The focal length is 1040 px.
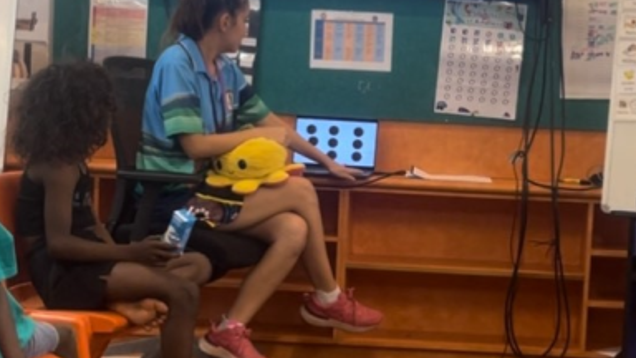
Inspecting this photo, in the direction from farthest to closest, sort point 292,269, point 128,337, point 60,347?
point 292,269, point 128,337, point 60,347

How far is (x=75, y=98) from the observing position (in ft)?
8.50

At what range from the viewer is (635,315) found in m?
3.17

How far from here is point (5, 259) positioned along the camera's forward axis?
6.91ft

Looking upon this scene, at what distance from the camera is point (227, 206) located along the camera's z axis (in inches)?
125

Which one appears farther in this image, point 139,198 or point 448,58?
point 448,58

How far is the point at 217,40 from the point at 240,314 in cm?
84

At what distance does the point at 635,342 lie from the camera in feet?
10.7

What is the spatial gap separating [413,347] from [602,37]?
1275mm

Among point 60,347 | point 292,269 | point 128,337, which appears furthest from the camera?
point 292,269

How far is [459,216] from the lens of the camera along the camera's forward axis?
372 cm

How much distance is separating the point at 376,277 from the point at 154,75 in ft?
3.85

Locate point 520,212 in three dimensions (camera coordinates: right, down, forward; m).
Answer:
(0.72, 0.12, 3.62)

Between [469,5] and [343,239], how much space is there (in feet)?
3.07

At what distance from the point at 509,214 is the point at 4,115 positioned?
1.73 m

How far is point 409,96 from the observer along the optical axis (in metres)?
3.70

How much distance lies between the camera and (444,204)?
3728mm

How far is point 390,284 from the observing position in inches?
149

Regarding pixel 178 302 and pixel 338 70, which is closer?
pixel 178 302

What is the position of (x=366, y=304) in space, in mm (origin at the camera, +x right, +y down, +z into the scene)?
(179, 454, 3780)

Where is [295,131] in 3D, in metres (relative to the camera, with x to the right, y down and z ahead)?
(-0.07, -0.16, 3.61)

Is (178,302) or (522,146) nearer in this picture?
(178,302)

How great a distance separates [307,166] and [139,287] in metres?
1.07
